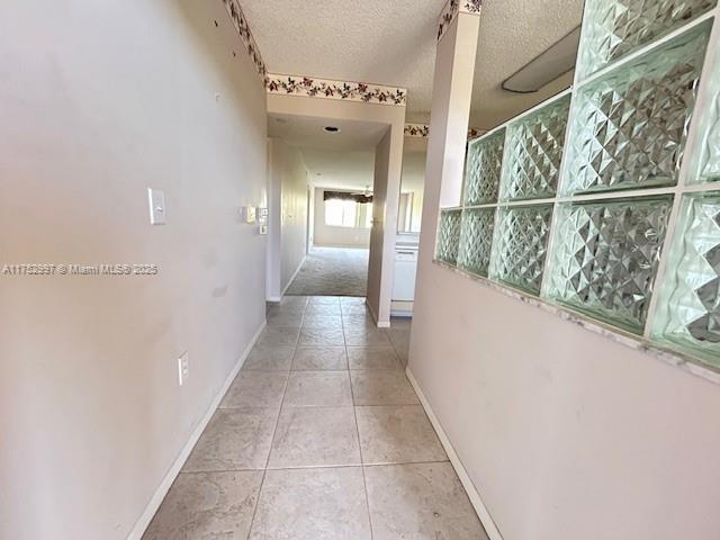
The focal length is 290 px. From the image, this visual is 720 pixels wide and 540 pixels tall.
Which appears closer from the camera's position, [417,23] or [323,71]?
[417,23]

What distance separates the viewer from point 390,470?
1.30m

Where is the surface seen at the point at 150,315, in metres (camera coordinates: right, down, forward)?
(-0.72, 0.16, 1.01)

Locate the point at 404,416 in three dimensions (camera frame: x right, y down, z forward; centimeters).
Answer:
(25, 84, 168)

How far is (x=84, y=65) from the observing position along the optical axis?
2.32ft

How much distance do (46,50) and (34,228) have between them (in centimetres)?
37

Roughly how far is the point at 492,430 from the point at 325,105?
278 cm

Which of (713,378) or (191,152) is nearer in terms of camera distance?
(713,378)

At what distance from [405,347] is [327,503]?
5.30ft

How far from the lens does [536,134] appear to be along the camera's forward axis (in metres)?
0.92

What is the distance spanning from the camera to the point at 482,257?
47.6 inches

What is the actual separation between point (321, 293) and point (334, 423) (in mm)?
2847

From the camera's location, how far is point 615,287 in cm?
63

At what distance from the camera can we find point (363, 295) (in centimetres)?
435

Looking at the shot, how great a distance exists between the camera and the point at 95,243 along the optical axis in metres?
0.76

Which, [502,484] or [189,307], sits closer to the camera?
[502,484]

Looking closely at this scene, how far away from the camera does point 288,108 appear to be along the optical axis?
2.67 metres

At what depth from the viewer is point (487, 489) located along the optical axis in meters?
1.07

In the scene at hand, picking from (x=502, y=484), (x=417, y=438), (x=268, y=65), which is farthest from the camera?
(x=268, y=65)

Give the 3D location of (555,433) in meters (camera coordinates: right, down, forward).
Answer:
(0.51, 0.42, 0.76)

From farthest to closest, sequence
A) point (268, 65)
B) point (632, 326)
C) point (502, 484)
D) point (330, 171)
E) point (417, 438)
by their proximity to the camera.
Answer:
point (330, 171) > point (268, 65) > point (417, 438) > point (502, 484) > point (632, 326)

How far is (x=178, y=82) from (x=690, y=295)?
161cm

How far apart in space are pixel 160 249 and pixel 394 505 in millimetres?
1305
